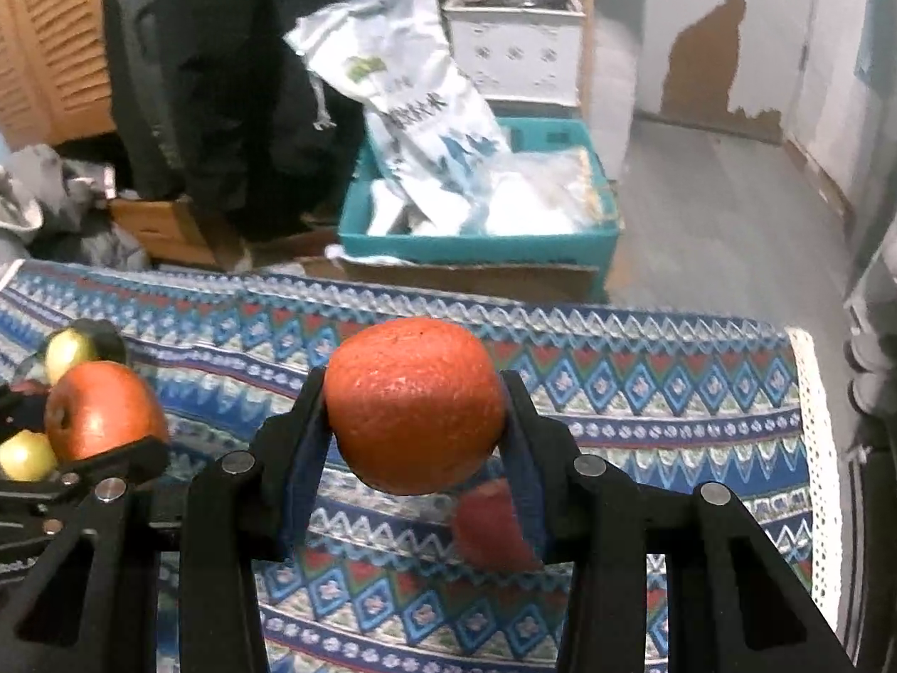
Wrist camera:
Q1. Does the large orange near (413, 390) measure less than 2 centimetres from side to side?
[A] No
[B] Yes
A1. [A]

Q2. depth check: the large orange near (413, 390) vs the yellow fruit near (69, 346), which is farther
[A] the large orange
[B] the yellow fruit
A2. [B]

